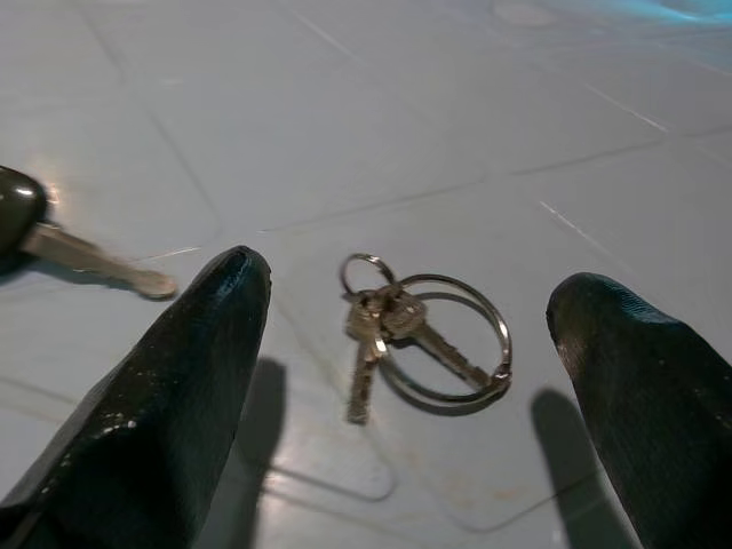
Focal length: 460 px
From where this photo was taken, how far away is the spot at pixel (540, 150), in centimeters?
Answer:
21.4 centimeters
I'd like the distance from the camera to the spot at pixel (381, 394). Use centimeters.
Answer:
12.1 centimeters
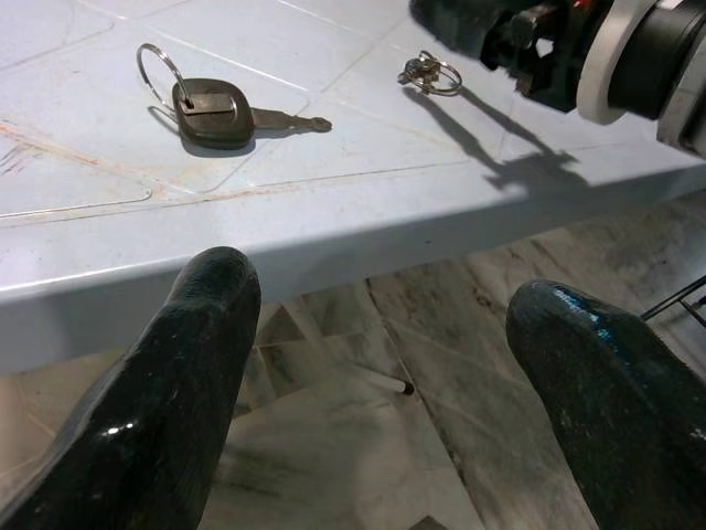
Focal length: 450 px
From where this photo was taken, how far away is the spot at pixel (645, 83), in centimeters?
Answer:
17.9 centimeters
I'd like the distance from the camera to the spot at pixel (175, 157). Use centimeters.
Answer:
18.3 centimeters
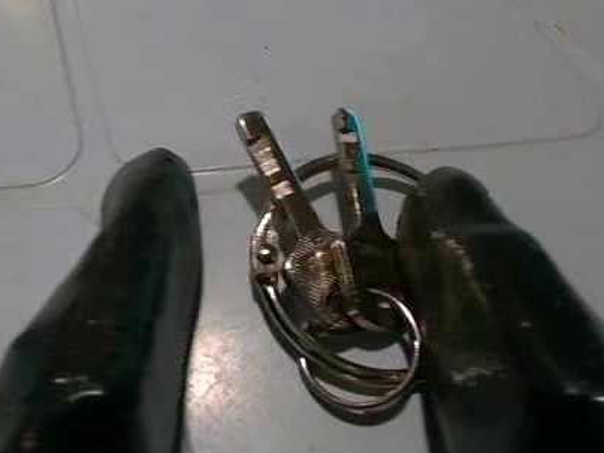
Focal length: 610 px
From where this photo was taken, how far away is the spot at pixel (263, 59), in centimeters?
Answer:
12.9 centimeters
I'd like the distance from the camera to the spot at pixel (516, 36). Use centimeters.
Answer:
14.4 centimeters
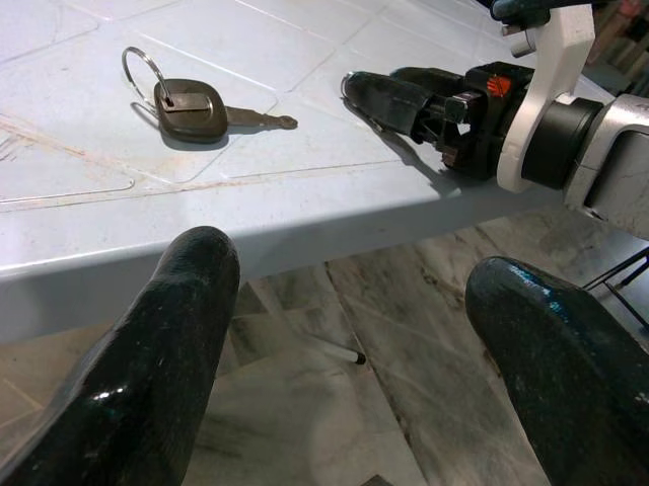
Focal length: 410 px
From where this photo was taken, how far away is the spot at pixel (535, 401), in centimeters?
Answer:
7.5 centimeters
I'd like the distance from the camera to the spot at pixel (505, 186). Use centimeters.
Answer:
21.7 centimeters
